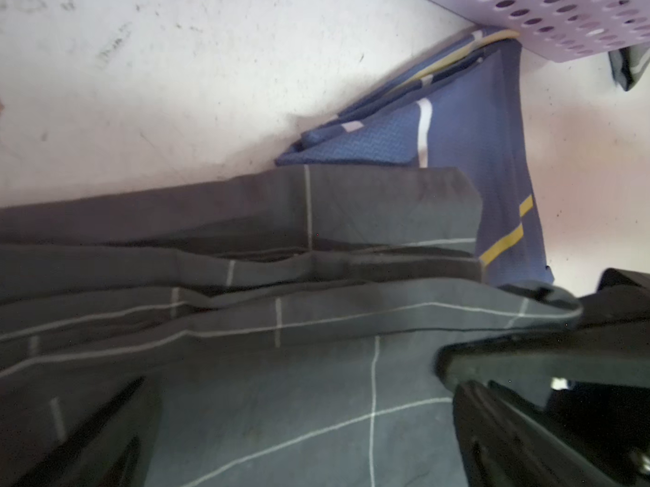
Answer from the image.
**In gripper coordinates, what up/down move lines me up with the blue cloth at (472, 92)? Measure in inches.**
It's 2.8 inches up in the gripper's frame.

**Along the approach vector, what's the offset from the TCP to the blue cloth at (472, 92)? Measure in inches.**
4.5 inches in the pointing direction.

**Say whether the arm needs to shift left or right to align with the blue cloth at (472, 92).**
Pretty sure it's right.

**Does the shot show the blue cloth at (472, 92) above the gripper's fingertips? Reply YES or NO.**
YES.

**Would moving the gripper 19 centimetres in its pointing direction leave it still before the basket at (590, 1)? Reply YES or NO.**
NO.

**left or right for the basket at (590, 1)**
Confirmed: right.

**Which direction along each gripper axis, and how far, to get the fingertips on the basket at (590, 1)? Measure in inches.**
The gripper should go 5.3 inches right, 4.3 inches up and 4.5 inches forward.

